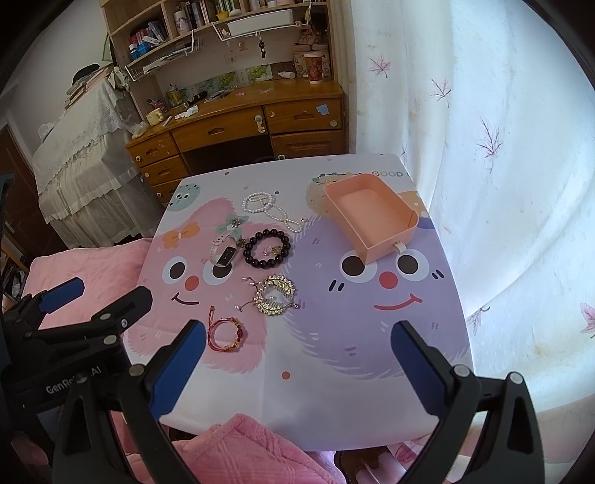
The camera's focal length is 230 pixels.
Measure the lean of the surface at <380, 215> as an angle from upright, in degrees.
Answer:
89 deg
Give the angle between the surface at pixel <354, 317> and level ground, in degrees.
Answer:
0 deg
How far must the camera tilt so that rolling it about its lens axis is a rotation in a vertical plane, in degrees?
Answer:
52 deg
